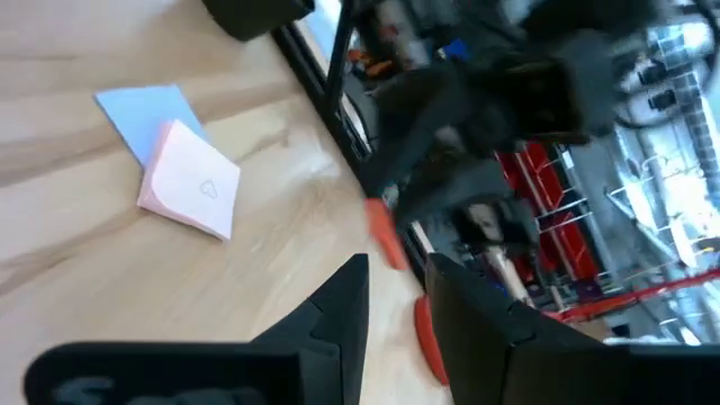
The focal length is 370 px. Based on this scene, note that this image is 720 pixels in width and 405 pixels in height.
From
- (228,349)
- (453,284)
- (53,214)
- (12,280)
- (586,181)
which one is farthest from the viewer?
(586,181)

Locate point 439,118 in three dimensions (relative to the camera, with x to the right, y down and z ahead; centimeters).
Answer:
(4.1, -4.5, 19.2)

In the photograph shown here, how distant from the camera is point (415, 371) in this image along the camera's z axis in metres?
0.51

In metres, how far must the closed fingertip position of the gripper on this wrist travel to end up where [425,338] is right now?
0.50

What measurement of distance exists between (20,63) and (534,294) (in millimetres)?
4349

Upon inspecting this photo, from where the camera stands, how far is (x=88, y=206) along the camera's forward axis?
0.22m

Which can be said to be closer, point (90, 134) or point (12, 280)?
point (12, 280)

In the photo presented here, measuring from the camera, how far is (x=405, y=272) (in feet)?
2.08

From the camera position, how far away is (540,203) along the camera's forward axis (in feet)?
14.26

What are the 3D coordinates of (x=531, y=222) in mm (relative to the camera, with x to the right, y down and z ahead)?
(111, 12, 237)

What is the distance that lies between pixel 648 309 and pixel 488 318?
18.711ft

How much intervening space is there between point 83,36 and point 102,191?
12.7 centimetres

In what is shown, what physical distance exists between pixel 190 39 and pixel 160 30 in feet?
0.12

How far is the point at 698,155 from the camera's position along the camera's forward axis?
394.9 cm

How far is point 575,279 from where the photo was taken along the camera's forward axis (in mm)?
4286

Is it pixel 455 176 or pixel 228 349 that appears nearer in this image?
pixel 228 349

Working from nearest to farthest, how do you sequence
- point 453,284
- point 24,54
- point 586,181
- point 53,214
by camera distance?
point 453,284 → point 53,214 → point 24,54 → point 586,181

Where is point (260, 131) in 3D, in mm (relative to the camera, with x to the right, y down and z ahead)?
(-117, -85, 421)

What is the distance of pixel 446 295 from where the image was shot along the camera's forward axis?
86 millimetres

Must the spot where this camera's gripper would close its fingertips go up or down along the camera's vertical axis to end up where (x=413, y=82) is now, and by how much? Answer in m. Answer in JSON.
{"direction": "up", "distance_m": 0.085}

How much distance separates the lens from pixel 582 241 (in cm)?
432.1

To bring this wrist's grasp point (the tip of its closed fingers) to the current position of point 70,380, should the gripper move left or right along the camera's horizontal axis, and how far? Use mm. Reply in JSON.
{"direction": "left", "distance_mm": 39}

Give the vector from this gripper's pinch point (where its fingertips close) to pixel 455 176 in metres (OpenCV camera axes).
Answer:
(0.042, -0.035, 0.098)

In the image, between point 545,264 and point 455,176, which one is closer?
point 455,176

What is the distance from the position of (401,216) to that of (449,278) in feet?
0.33

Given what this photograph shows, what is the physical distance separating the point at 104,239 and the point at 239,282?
106 millimetres

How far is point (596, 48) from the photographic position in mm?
183
